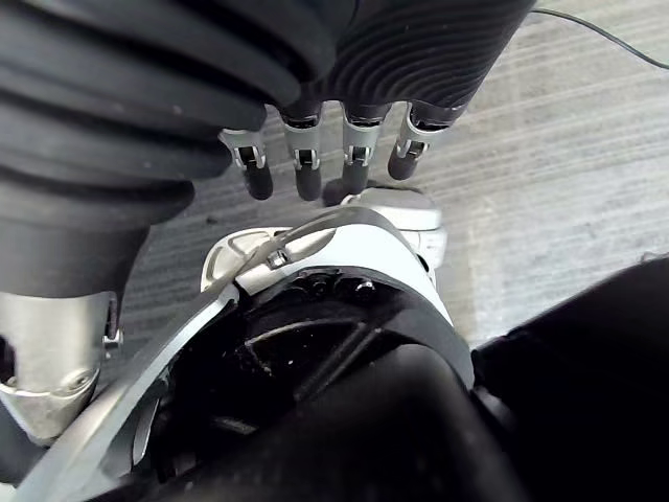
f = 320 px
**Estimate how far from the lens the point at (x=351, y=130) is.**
About 13.8 centimetres.

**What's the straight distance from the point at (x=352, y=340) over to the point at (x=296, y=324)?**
About 1.4 centimetres.

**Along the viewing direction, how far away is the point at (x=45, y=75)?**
About 4.2 centimetres.

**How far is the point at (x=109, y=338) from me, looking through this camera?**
About 8.5 centimetres.

